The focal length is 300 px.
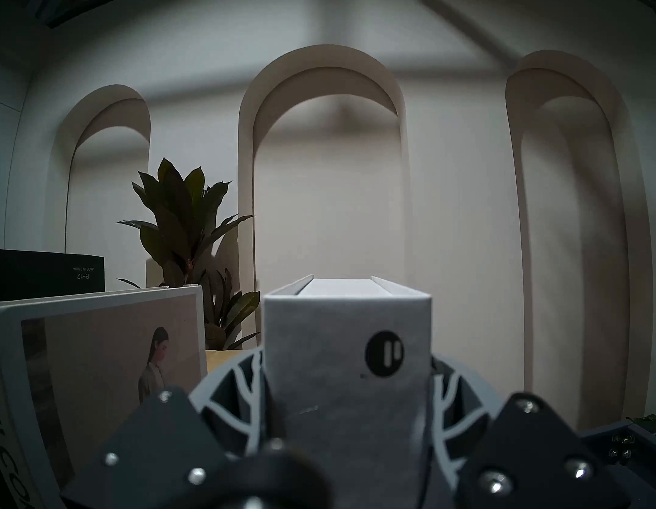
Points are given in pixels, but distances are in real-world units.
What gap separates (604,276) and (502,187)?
86.2 centimetres

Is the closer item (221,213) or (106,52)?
(221,213)

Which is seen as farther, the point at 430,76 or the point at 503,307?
the point at 430,76

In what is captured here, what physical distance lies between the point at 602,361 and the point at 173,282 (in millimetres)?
2252

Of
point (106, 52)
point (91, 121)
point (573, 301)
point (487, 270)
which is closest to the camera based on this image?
point (487, 270)

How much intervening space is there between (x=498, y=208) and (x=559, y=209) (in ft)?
1.633

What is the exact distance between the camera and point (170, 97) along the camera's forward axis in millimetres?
1484

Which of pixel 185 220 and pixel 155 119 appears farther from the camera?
pixel 155 119

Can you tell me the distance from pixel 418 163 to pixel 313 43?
0.831 m

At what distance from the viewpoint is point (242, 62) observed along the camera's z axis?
57.30 inches

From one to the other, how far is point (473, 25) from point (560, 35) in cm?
54.9

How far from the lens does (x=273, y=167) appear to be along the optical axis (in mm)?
1608

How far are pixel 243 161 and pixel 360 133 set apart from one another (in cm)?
63.6

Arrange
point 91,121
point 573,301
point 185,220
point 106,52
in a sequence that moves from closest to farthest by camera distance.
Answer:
point 185,220 → point 573,301 → point 106,52 → point 91,121

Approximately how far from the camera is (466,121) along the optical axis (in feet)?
4.354

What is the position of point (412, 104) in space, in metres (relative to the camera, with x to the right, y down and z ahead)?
(0.400, -0.726, 1.360)

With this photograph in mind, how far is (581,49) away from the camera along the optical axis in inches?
50.43

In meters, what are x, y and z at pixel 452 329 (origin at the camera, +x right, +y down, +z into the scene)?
(0.567, 0.342, 1.283)

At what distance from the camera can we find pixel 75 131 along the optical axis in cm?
168.4

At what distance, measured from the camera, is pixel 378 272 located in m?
1.515

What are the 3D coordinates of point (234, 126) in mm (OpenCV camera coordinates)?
(-465, -634, 1435)

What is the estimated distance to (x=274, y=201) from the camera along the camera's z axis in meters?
1.598

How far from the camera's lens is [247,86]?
144.2 centimetres
